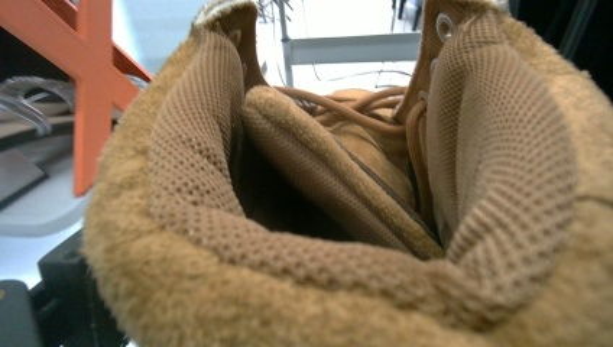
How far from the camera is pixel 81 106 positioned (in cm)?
24.7

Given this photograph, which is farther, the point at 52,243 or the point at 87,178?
the point at 87,178

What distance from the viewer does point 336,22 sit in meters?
1.963

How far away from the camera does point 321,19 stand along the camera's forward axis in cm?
191.1

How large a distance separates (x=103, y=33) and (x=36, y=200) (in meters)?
0.149

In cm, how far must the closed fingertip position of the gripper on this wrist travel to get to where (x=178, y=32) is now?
175.9

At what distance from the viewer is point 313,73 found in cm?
221.5

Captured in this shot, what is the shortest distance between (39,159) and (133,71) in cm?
17.2

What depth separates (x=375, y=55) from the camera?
5.406 ft

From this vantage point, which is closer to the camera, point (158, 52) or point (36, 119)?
point (36, 119)

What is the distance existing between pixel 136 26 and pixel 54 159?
157.6 centimetres

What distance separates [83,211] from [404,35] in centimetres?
164.1

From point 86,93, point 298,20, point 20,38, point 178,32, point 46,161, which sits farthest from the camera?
point 298,20

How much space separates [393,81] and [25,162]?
6.624 feet

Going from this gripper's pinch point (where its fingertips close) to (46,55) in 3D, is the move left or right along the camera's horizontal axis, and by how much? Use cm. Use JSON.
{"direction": "left", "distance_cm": 19.1}

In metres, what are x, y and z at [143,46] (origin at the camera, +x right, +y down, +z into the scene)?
(-0.842, -0.656, 1.624)

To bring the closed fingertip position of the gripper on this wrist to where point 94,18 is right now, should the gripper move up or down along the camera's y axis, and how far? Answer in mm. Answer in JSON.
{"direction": "up", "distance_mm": 135}

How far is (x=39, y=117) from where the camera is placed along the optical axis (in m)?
0.257

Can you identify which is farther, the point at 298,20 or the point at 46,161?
the point at 298,20

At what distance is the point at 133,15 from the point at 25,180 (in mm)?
1619

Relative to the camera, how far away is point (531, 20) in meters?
1.124

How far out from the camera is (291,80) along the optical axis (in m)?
1.736

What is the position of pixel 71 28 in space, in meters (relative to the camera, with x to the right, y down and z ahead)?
(-0.178, -0.110, 0.236)

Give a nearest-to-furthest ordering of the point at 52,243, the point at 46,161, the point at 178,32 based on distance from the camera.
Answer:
1. the point at 52,243
2. the point at 46,161
3. the point at 178,32

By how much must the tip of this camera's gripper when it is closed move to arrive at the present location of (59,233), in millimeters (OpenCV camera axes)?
(-194, 39, 123)

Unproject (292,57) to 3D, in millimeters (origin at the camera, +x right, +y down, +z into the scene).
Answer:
(-71, -626, 1696)

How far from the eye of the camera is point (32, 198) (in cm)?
25.6
